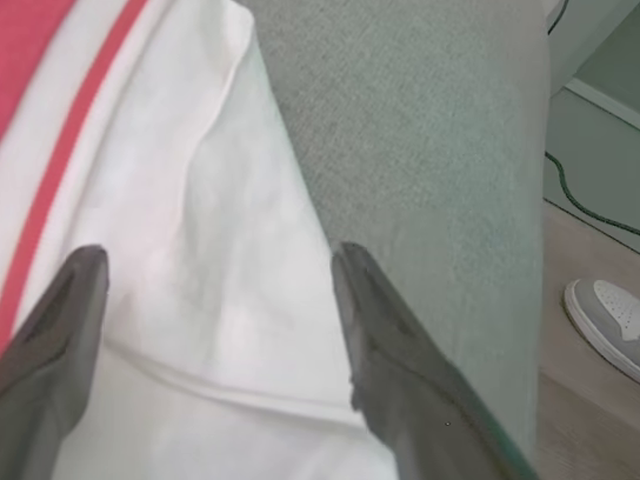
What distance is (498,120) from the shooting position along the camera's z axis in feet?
0.774

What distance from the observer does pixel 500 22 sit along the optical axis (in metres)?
0.284

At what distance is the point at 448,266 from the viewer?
182 millimetres

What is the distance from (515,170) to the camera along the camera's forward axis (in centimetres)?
22.7

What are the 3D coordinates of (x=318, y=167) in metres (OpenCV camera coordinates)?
(-0.001, -0.021, 0.172)

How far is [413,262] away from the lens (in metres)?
0.174

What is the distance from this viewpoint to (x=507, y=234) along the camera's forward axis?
0.206 m

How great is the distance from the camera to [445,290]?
0.579 ft

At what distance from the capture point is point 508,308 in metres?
0.189

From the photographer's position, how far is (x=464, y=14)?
272 millimetres
